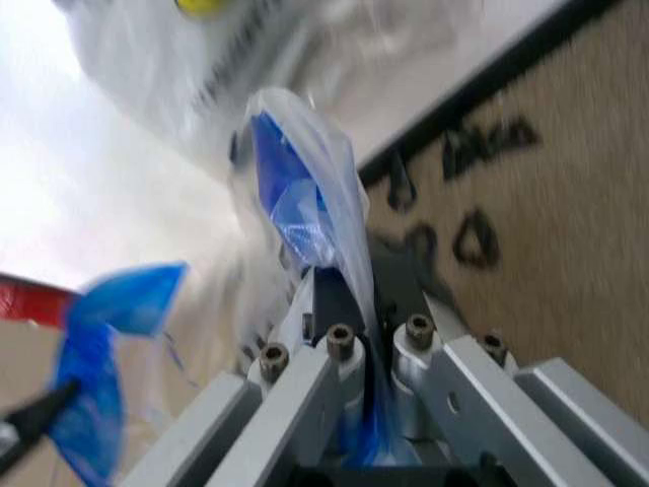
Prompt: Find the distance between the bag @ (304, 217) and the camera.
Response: It's about 12.0 centimetres away.

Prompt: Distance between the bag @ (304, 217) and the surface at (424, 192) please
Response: My estimate is 43.9 centimetres.

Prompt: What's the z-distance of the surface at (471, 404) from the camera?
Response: The depth is 7.1 centimetres.

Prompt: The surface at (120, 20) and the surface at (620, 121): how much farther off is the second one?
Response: Around 6.0 centimetres, I think.

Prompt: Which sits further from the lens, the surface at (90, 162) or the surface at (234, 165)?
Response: the surface at (90, 162)

